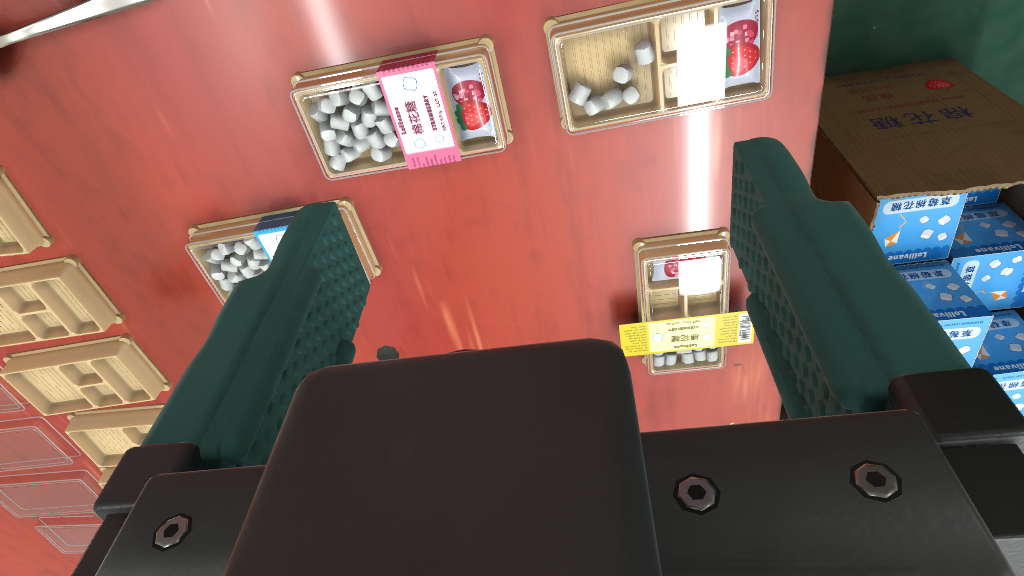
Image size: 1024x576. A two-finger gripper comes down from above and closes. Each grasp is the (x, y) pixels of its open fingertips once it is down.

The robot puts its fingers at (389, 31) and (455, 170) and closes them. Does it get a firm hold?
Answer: Yes

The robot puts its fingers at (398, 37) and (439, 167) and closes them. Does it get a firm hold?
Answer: Yes

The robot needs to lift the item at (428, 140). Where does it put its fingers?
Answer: [[383, 38], [425, 171]]

